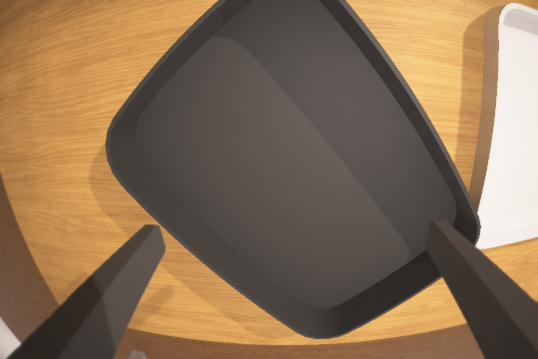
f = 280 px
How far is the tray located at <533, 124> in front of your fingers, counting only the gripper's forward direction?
0.133 meters
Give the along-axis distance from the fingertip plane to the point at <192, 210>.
0.133 meters
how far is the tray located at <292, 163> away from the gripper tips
0.134 meters
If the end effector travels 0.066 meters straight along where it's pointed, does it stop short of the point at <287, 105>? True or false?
true
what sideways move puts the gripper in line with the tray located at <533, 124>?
right: 0.251 meters
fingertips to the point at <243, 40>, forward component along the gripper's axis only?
0.133 meters
